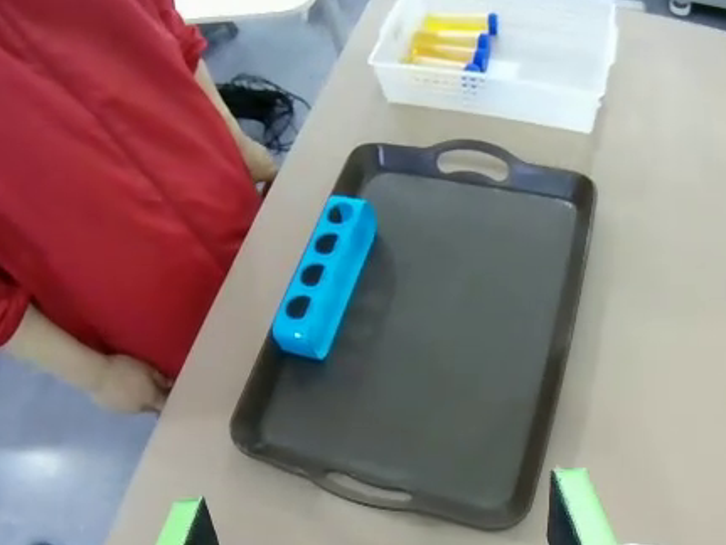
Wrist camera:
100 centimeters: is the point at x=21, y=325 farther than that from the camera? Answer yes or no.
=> no
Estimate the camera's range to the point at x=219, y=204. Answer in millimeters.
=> 741
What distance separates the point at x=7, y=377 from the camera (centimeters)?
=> 182.2
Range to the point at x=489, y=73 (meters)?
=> 0.791
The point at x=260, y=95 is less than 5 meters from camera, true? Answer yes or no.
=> yes
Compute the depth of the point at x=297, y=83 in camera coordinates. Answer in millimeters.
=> 2282
